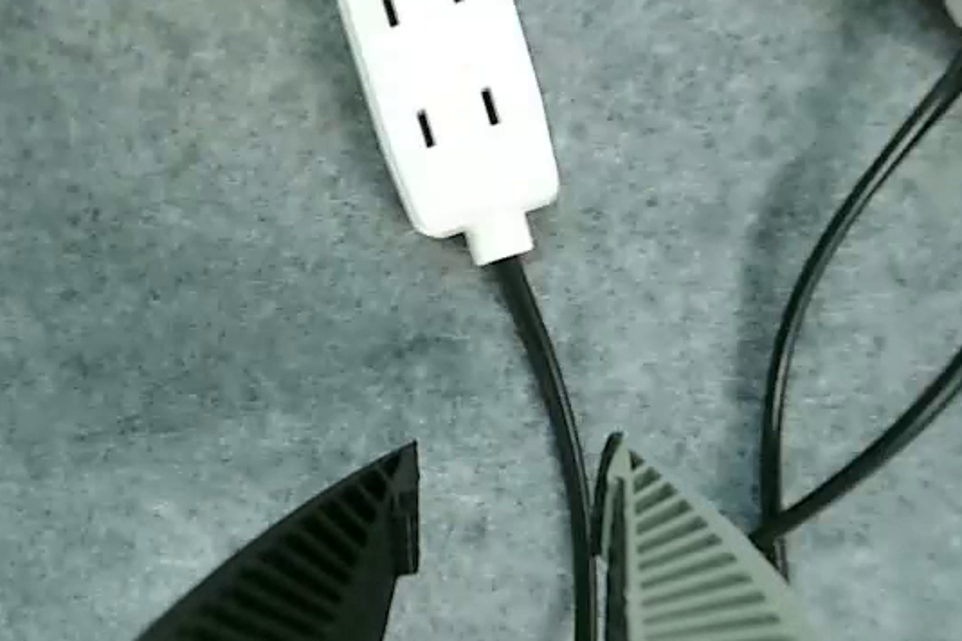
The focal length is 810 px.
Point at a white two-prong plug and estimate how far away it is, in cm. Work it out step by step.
Pixel: (433, 27)
Opposite edges: (375, 124), (534, 76)
Apparent span = √((534 - 375)² + (124 - 76)²) = 166 px
Actual span ≈ 2.9 cm
Depth = focal length × actual span / apparent span = 810 × 2.9 / 166 = 14.2 cm
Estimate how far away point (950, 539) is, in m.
0.152
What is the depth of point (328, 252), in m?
0.166
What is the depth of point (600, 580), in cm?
16.3
